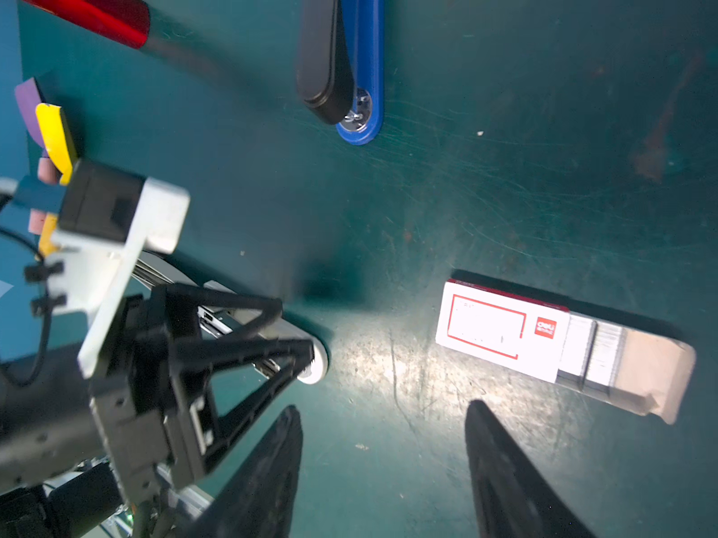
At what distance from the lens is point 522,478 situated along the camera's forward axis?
0.07 meters

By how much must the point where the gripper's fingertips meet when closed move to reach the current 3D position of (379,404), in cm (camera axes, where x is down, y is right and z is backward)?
(5.2, 1.1, -13.9)

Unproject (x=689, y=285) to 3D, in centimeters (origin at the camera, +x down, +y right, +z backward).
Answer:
(0.8, 16.1, -13.7)

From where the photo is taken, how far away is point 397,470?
9.29 inches

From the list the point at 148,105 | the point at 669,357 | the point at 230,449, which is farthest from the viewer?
the point at 148,105

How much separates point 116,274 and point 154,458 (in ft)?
0.28

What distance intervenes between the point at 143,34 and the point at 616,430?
1.684 ft

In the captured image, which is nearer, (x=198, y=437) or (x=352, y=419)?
(x=198, y=437)

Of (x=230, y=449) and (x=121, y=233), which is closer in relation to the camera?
(x=121, y=233)

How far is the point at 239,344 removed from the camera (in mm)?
178

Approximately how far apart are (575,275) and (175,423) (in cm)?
21.8

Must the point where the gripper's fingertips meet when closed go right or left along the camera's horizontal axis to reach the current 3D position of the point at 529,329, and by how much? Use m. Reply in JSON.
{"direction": "right", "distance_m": 0.091}

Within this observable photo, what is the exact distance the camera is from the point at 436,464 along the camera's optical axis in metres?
0.22

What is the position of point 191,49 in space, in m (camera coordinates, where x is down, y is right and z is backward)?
(-0.203, -0.163, -0.294)

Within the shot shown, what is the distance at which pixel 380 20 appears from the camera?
0.19 meters

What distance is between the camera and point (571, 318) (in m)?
0.16

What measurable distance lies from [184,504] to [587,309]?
46.9 centimetres

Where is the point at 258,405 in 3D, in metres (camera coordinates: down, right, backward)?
(0.073, -0.057, -0.185)

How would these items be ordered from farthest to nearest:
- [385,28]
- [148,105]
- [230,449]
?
[148,105]
[385,28]
[230,449]

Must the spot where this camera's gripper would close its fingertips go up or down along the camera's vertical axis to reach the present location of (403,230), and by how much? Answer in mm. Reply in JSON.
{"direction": "up", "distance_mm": 70}

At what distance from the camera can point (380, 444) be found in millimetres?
241

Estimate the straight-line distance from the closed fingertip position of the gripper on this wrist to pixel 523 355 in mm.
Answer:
115

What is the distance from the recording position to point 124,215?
0.14 m

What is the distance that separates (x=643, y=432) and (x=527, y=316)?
7.9 cm

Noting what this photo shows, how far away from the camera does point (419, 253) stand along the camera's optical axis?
20.4 cm

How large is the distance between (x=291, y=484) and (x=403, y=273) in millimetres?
143

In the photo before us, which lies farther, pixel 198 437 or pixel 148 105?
pixel 148 105
